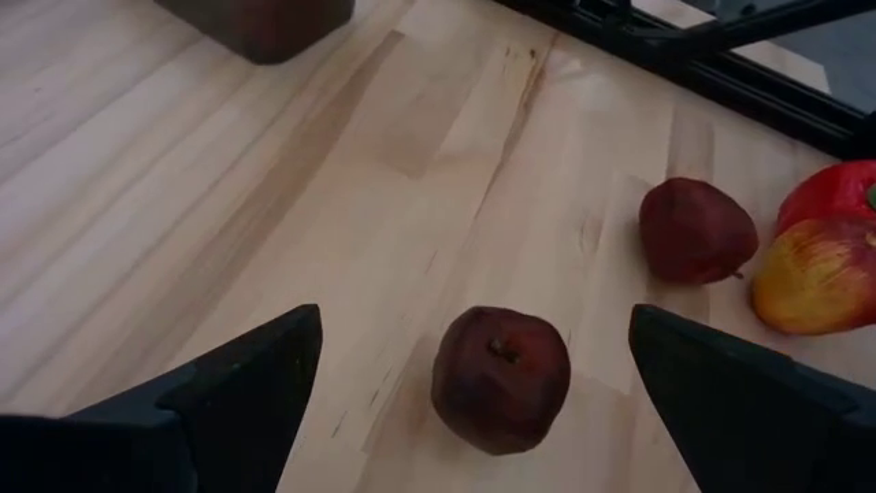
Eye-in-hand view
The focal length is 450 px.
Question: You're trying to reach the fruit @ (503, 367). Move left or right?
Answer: Right

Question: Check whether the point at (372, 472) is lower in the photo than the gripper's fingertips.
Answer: Yes

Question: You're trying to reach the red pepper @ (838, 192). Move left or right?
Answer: Right

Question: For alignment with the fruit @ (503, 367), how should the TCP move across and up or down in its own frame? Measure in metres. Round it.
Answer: Right by 0.02 m; down by 0.06 m

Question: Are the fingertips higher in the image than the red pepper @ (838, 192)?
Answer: No

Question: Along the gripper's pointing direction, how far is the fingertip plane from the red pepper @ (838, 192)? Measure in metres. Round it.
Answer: 0.22 m

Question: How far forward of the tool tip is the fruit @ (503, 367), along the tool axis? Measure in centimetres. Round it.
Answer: 6 cm

